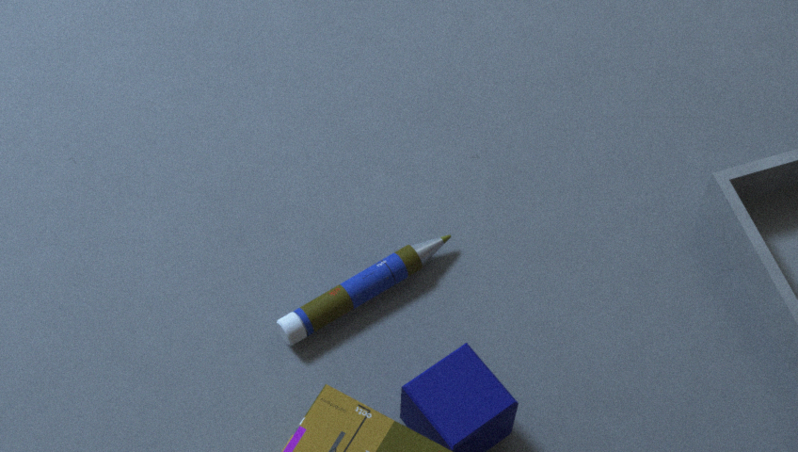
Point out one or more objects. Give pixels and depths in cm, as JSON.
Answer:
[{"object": "cube", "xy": [459, 404], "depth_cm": 58.6}]

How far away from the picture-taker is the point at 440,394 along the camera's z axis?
1.932 feet

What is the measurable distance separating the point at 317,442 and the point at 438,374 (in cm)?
6.7

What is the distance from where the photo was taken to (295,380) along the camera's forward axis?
0.63 m

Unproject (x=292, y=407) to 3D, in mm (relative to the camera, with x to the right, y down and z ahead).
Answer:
(-54, 91, 627)

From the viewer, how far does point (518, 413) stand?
2.057 ft

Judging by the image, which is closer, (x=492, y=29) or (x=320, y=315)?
(x=320, y=315)

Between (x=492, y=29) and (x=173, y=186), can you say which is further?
(x=492, y=29)

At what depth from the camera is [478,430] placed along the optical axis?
1.905ft

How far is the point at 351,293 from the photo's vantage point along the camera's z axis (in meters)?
0.65

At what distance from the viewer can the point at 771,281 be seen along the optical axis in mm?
636

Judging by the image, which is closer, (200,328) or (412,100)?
(200,328)

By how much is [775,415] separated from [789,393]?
0.050 feet

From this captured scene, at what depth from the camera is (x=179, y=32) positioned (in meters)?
0.75

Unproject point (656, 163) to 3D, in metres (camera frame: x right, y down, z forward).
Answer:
(0.147, -0.036, 0.709)

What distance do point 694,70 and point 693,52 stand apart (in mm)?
14

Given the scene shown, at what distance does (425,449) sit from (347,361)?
84mm

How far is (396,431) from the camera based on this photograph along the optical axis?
22.75 inches
